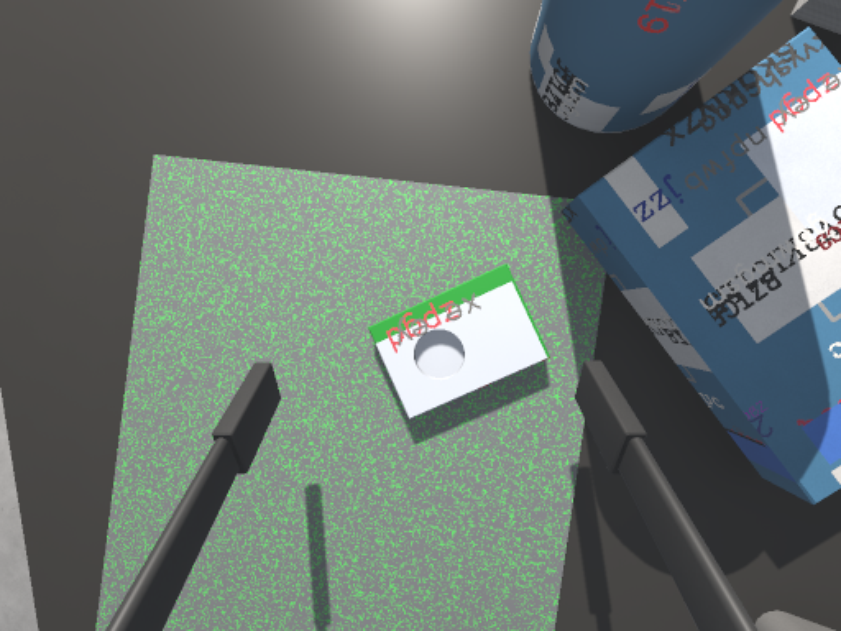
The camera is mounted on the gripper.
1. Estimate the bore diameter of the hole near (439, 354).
21 millimeters.
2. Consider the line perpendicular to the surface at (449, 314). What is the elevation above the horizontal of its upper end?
90 degrees.
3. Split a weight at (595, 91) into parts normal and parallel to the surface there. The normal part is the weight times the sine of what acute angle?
0 degrees.
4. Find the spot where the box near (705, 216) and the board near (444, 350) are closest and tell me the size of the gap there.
32 millimeters.
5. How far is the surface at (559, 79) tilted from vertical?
0 degrees.
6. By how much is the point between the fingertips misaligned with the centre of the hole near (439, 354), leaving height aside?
8 millimeters.
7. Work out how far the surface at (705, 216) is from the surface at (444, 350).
107 millimeters.
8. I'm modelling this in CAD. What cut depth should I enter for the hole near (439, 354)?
5 millimeters.
